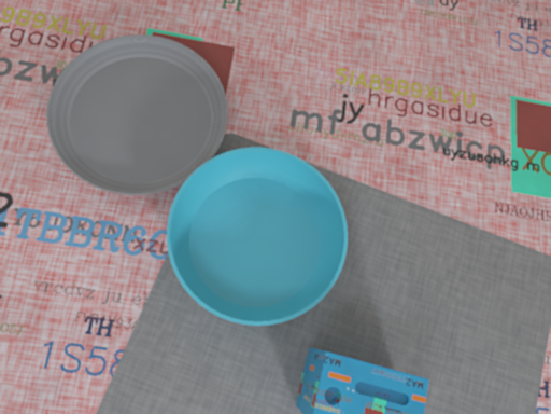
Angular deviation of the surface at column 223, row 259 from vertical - 90°
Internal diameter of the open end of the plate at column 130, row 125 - 16.0 cm
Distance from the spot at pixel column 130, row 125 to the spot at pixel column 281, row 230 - 17.4 cm
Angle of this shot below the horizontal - 74°
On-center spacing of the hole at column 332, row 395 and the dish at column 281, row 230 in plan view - 13.3 cm
